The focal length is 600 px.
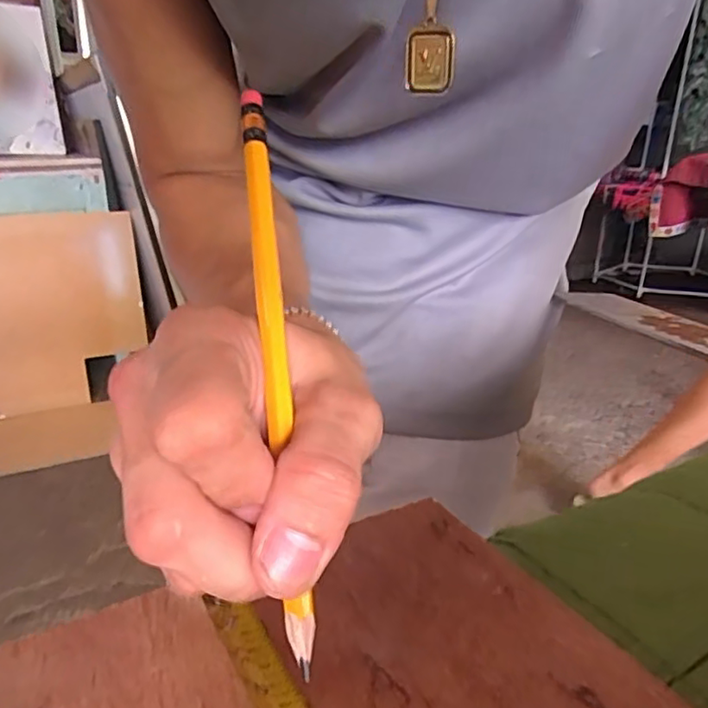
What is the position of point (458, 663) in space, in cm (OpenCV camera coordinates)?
(2.6, 7.7, 15.1)

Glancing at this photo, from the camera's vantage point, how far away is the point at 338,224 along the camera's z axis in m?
0.41

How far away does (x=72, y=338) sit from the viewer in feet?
6.59

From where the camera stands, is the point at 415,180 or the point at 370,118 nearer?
the point at 370,118

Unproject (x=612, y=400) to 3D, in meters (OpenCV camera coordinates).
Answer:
(0.885, 0.158, 2.062)

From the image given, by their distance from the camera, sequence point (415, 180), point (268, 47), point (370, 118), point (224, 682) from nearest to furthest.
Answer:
point (224, 682), point (268, 47), point (370, 118), point (415, 180)

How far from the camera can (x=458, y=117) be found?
29.5 centimetres

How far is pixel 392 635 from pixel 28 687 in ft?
0.29

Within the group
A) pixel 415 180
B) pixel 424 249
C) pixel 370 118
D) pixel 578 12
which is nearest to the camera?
pixel 578 12

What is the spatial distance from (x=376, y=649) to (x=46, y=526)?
4.662ft

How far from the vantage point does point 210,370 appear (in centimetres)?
13.0

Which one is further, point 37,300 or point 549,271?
point 37,300

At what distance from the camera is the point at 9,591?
47.34 inches

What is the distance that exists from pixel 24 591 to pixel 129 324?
3.428 ft

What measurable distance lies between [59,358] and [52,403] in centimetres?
15.0

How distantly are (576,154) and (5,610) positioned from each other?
129.3 cm

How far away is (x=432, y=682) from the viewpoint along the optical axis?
0.14 metres

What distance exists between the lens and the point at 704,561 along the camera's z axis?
19.4 centimetres

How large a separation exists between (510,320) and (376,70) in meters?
0.21

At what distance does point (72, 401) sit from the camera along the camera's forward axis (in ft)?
6.68

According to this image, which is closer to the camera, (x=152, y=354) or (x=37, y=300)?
(x=152, y=354)

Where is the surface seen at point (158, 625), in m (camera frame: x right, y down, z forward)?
(-0.053, 0.073, 0.163)

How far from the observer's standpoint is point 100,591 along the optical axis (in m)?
1.22
